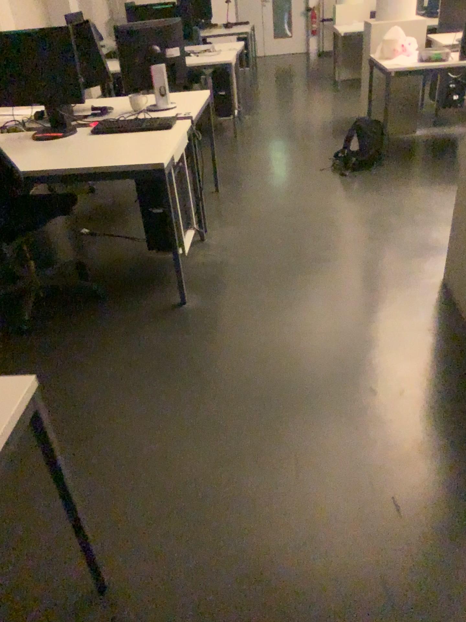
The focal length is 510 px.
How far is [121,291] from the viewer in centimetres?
282

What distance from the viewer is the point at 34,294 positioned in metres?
2.78

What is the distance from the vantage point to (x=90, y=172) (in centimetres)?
232

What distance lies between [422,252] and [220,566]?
209cm

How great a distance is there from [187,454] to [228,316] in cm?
88

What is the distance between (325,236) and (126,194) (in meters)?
1.77

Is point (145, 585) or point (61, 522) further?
point (61, 522)

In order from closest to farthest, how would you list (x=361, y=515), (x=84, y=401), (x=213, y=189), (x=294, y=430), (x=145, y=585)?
(x=145, y=585) < (x=361, y=515) < (x=294, y=430) < (x=84, y=401) < (x=213, y=189)

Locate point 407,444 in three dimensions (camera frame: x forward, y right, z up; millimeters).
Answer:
(1729, 595, -475)

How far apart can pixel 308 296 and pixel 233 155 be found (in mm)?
2577

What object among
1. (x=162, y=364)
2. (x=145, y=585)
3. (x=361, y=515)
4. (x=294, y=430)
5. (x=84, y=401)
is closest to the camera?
(x=145, y=585)

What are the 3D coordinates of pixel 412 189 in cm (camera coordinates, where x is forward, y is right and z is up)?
(369, 130, 83)

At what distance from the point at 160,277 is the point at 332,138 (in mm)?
2880

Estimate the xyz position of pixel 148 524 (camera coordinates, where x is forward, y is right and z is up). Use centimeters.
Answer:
(155, -25, -67)

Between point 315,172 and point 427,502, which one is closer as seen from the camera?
point 427,502

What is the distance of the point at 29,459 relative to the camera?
1755 millimetres

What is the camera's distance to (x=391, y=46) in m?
4.12

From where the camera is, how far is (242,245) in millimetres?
3158

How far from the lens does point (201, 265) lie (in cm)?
300

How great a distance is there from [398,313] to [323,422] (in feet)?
2.64

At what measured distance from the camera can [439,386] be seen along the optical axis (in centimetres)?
195

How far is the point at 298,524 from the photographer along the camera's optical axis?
1.51 m

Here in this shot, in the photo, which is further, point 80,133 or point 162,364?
point 80,133
